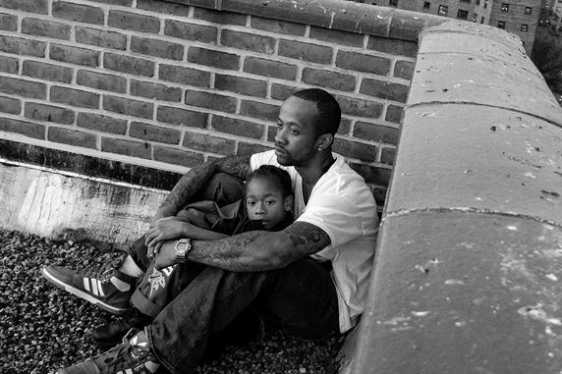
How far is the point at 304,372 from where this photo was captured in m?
2.65

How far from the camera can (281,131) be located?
2865mm

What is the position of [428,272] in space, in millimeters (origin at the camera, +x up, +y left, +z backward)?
(-115, -199, -951)

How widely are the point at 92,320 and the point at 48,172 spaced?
44.0 inches

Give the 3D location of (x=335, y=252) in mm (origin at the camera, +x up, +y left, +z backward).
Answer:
(-246, -207, -2694)

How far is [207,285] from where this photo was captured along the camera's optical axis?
2526 millimetres

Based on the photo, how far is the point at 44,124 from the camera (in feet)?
12.5

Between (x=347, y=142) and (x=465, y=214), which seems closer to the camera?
(x=465, y=214)

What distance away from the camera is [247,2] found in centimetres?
339

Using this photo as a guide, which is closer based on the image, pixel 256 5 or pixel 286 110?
pixel 286 110

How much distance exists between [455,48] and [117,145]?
1841mm

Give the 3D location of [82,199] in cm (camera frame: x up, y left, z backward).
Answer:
(-6, 99, -376)

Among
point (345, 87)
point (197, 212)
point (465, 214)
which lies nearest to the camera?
point (465, 214)

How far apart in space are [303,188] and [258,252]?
628 millimetres

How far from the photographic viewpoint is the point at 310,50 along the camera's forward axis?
11.3ft

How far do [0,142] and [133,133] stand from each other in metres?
0.69

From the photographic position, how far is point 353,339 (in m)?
2.61

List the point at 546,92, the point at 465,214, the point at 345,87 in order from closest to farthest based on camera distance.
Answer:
1. the point at 465,214
2. the point at 546,92
3. the point at 345,87

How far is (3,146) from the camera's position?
385 centimetres

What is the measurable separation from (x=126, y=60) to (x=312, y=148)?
4.07 ft

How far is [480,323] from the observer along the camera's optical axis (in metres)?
0.84

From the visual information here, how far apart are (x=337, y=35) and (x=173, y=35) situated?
801 mm

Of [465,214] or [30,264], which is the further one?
[30,264]
